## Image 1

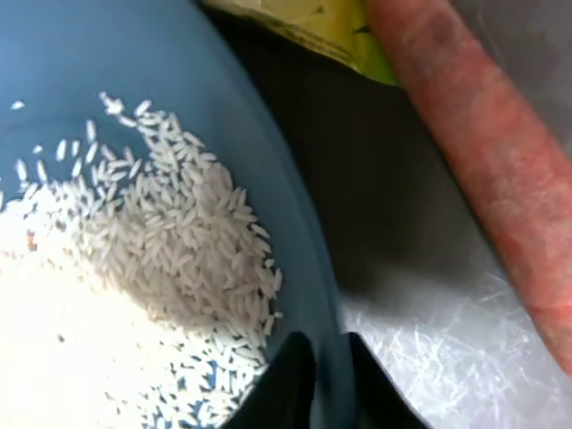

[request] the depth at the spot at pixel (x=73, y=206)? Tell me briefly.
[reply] It's 12.0 cm away.
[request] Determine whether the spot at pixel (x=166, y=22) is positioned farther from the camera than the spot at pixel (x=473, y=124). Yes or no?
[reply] Yes
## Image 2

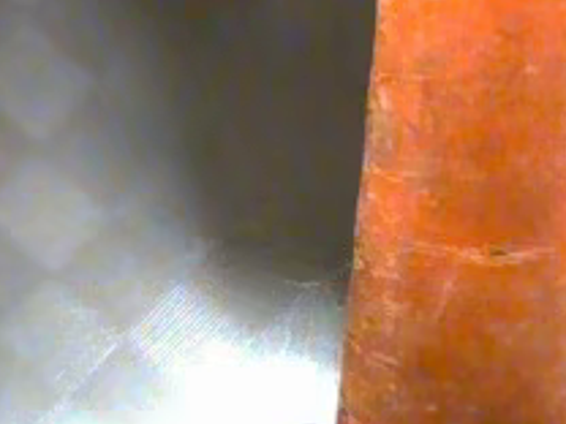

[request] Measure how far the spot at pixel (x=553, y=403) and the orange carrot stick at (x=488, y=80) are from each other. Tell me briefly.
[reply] Roughly 2.9 cm in a straight line.
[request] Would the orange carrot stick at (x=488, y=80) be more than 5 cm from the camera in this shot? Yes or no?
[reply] Yes
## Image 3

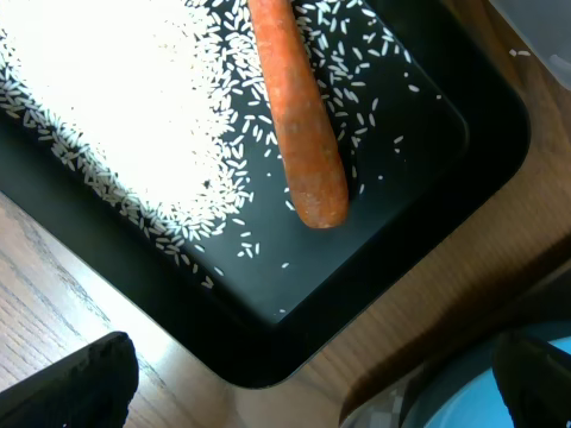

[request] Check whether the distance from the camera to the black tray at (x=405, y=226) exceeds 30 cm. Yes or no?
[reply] No
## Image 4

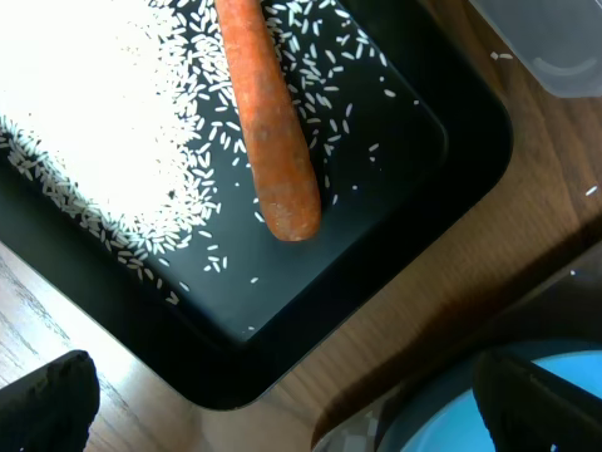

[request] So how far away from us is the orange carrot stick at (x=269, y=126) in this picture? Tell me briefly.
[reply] Maybe 17.7 cm.
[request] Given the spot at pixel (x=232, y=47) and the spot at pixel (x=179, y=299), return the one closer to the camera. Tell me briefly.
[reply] The closer one is the spot at pixel (x=232, y=47).
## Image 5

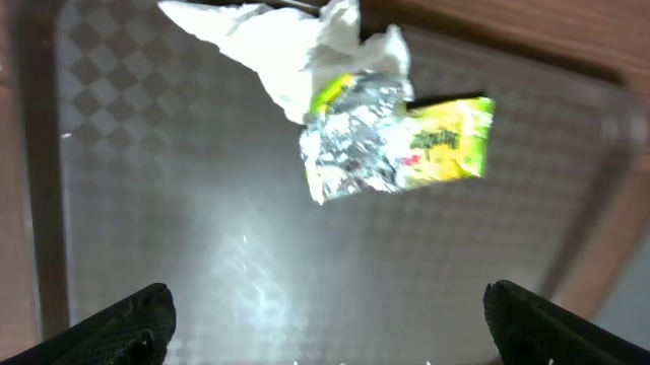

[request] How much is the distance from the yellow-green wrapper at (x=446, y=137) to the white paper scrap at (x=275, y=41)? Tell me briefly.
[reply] 12.5 cm
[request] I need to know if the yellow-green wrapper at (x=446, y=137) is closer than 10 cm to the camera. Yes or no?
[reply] No
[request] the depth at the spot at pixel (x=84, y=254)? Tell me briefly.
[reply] 21.3 cm.
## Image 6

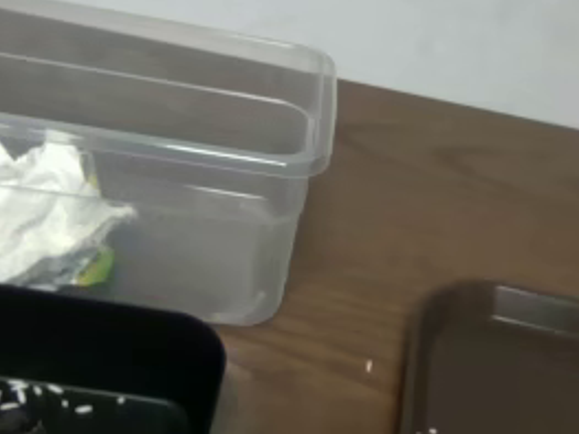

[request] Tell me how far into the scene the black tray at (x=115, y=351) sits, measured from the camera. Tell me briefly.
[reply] It's 29.8 cm away.
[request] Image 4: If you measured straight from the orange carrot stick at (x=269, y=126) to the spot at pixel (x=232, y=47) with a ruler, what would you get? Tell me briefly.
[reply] The distance is about 3.7 cm.
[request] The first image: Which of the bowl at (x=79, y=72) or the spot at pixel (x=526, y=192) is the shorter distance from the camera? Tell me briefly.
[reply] The spot at pixel (x=526, y=192) is the nearer one.
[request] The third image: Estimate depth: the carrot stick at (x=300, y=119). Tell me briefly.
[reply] The carrot stick at (x=300, y=119) sits about 17.8 cm away.
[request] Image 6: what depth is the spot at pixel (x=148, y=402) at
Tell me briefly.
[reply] That's 30.2 cm.
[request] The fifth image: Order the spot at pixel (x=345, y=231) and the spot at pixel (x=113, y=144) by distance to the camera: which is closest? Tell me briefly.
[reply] The spot at pixel (x=113, y=144), it seems.
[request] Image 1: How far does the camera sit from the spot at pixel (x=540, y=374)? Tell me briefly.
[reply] 10.8 cm or so.
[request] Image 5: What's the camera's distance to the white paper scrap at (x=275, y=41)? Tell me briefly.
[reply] The camera is 16.7 cm from the white paper scrap at (x=275, y=41).
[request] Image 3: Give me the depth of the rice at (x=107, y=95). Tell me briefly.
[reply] The camera is 19.8 cm from the rice at (x=107, y=95).
